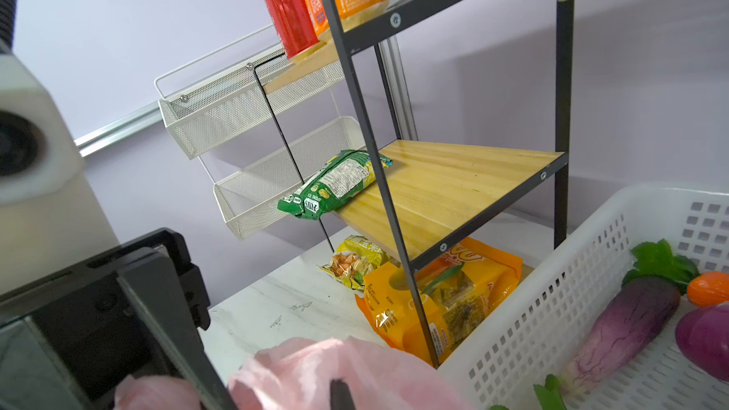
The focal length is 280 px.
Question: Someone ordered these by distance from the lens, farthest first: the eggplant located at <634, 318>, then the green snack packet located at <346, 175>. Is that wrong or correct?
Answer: wrong

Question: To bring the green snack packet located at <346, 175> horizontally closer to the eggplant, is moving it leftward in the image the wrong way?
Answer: yes

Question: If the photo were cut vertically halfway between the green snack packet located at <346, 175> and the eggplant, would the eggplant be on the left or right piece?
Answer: right

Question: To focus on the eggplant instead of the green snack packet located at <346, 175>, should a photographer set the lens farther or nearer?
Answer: nearer

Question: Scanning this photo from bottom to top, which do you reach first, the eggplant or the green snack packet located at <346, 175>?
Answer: the eggplant

